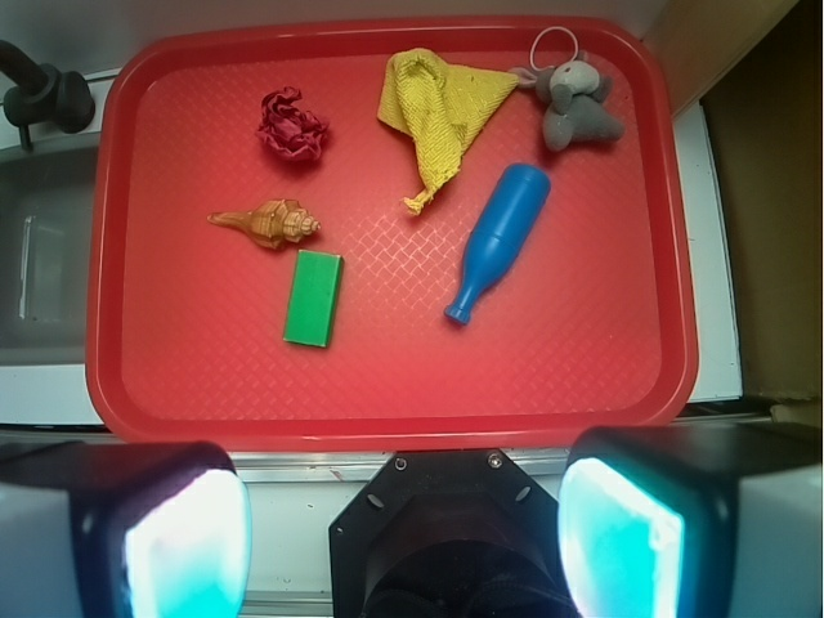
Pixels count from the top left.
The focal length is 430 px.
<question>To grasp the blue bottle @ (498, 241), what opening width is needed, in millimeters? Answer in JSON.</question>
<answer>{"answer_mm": 34}</answer>
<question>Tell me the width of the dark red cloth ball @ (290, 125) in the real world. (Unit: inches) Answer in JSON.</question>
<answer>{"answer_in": 2.0}</answer>
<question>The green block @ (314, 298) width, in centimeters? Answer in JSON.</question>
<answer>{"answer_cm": 3.2}</answer>
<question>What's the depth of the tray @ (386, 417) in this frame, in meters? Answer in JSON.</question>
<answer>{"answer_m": 0.285}</answer>
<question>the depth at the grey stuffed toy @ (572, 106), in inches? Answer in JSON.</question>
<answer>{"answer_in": 10.8}</answer>
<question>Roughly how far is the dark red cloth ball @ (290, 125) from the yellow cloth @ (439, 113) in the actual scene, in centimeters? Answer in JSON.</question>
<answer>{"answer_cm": 9.6}</answer>
